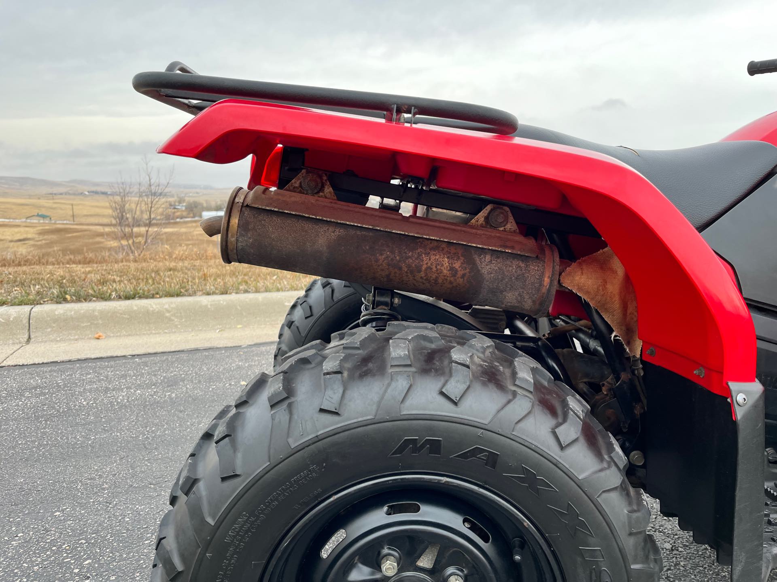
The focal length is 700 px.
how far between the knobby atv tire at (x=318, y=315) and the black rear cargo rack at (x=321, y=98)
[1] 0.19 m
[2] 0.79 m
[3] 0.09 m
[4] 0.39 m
[2] 0.79 m

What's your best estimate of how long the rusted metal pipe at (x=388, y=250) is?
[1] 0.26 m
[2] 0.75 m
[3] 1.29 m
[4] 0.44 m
[4] 0.44 m

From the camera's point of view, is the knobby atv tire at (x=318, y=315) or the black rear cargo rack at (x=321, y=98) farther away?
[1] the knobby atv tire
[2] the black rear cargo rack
[1] the knobby atv tire

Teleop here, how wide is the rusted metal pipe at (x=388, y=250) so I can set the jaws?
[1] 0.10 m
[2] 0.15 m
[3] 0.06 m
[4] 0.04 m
[1] 0.10 m

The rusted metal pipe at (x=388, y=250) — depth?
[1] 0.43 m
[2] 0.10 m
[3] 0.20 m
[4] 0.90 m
[4] 0.90 m

